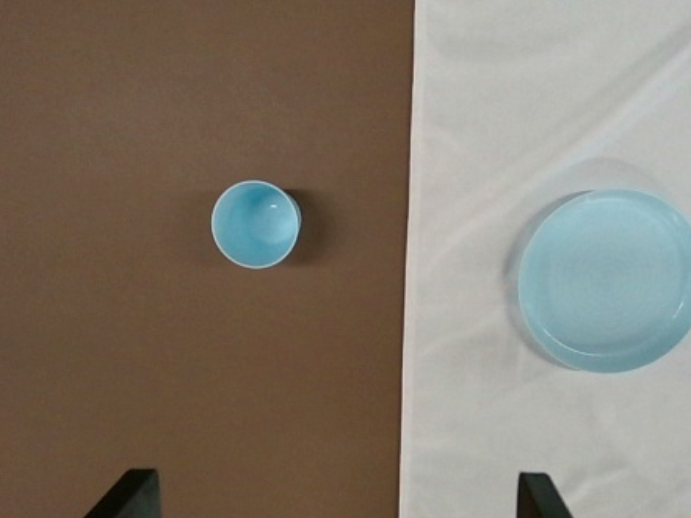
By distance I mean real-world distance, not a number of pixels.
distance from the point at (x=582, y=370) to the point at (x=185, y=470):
43.3 cm
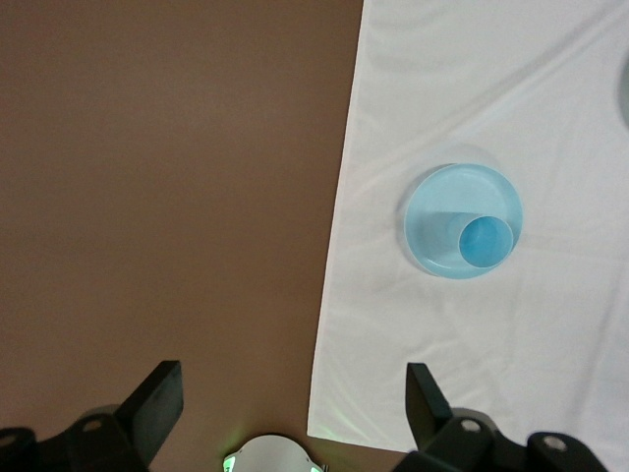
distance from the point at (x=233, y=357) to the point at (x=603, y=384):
65.3 cm
